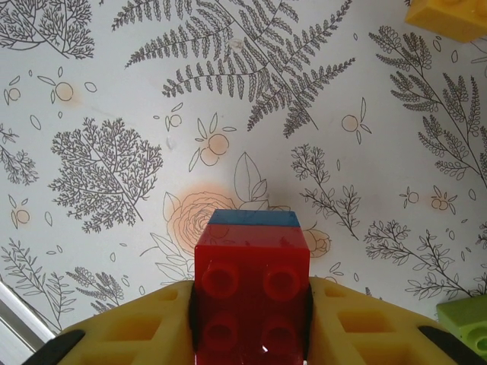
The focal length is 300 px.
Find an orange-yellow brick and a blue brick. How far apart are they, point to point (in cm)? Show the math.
Orange-yellow brick: at (457, 19), depth ≈ 12.4 cm
Blue brick: at (279, 218), depth ≈ 11.2 cm
Difference across the image ≈ 11.3 cm
Depth difference = 12.4 - 11.2 = 1.2 cm
Straight-line distance = sqrt(difference across the image^2 + depth difference^2) = sqrt(11.3^2 + 1.2^2) = 11.4 cm
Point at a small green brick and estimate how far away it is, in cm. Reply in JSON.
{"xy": [464, 317], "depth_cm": 15.3}
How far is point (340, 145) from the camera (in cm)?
15.1
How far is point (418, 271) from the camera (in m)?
0.162
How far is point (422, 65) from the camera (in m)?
0.143
